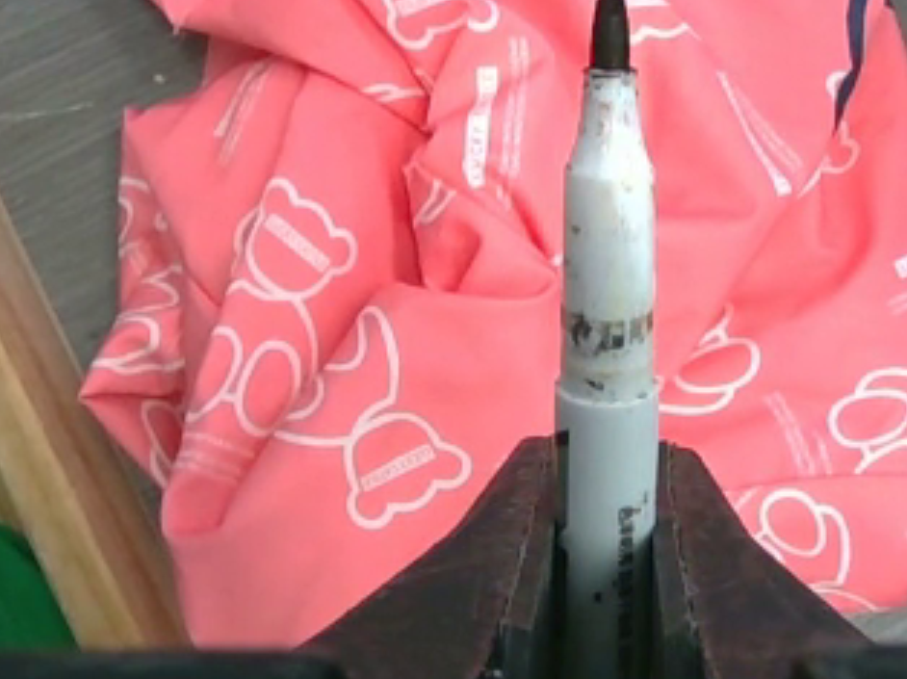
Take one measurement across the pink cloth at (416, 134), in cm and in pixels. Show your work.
Real span ≈ 25.0 cm
Endpoints: (122, 190), (902, 42)
Span in pixels = √((902 − 122)² + (190 − 42)²) = 794 px
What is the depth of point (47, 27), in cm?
37.3
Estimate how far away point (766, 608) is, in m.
0.09
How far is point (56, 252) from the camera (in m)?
0.36
